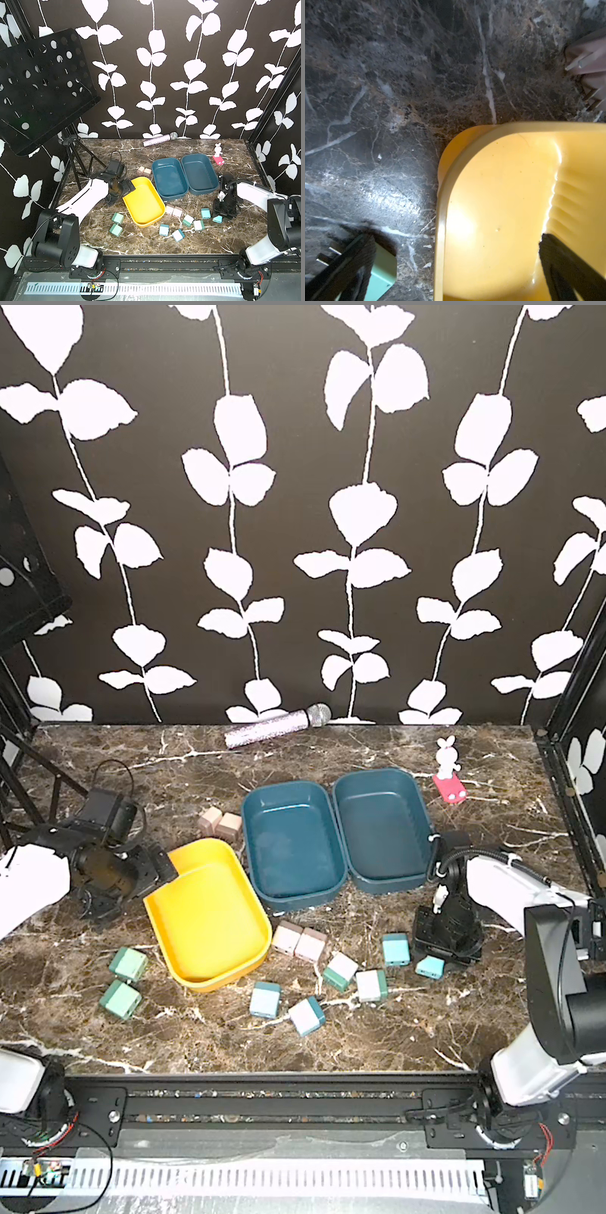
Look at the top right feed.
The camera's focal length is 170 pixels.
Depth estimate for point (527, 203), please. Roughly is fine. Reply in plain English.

19 centimetres or so.

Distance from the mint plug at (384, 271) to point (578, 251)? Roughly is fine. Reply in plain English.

Estimated: 19 centimetres.

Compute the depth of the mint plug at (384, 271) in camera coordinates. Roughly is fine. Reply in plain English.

The depth is 15 centimetres.

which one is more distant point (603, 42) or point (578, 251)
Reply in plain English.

Point (578, 251), by depth.

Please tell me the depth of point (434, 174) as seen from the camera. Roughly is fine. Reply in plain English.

It's about 16 centimetres away.

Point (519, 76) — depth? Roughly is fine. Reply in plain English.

Around 16 centimetres.

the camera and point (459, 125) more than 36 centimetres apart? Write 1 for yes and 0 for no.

0

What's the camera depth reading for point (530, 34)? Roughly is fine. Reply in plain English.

Maybe 15 centimetres.

